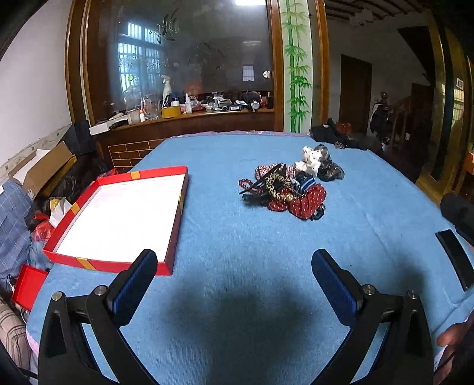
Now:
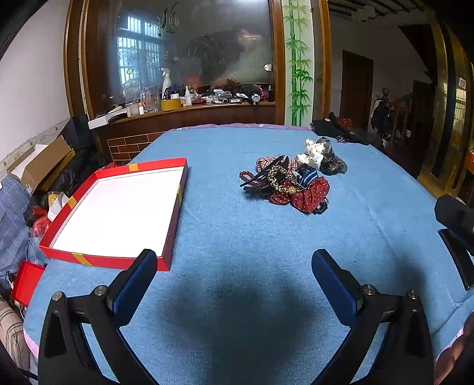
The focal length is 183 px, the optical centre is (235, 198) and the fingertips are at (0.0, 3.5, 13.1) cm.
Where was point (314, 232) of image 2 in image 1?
[311, 237]
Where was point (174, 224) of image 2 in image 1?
[175, 230]
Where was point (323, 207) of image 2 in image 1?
[319, 213]
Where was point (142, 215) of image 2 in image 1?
[144, 222]
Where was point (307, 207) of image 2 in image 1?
[304, 213]
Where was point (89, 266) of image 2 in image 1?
[93, 270]
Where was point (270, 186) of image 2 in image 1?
[269, 193]
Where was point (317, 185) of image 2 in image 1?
[314, 192]
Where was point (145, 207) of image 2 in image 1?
[148, 214]
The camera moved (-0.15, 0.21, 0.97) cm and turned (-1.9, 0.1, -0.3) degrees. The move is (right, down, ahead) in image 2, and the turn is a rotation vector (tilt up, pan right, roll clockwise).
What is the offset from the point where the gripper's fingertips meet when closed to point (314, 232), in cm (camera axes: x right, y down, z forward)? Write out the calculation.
Match in image 1: (311, 237)
Lens distortion: small
With the camera's turn undone = (311, 237) rotated by (1.9, -0.1, 0.3) degrees = (310, 231)
Shift in x = 310 − 314 = -4 px, too small to triangulate
Depth ≈ 24.5 cm
Right of the camera ≈ 11.5 cm
Down from the camera ≈ 4.9 cm
Offset = (right, down, depth) − fingertips = (11.5, 4.9, 24.5) − (0.0, 3.5, 13.1) = (11.5, 1.4, 11.4) cm
Between the fingers? no
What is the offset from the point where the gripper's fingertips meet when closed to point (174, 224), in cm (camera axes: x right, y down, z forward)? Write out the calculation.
Match in image 1: (175, 230)
Lens distortion: small
With the camera's turn undone = (175, 230) rotated by (1.9, -0.1, 0.3) degrees = (175, 223)
Shift in x = 175 − 174 = 1 px, too small to triangulate
Depth ≈ 25.3 cm
Right of the camera ≈ -8.9 cm
Down from the camera ≈ 3.7 cm
Offset = (right, down, depth) − fingertips = (-8.9, 3.7, 25.3) − (0.0, 3.5, 13.1) = (-8.9, 0.2, 12.2) cm
Between the fingers? no
